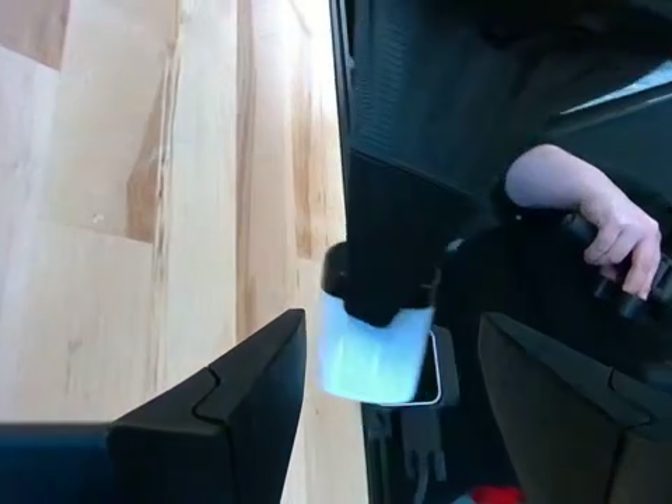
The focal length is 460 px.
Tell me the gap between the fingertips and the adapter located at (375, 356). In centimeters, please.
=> The gap is 0.8 cm.
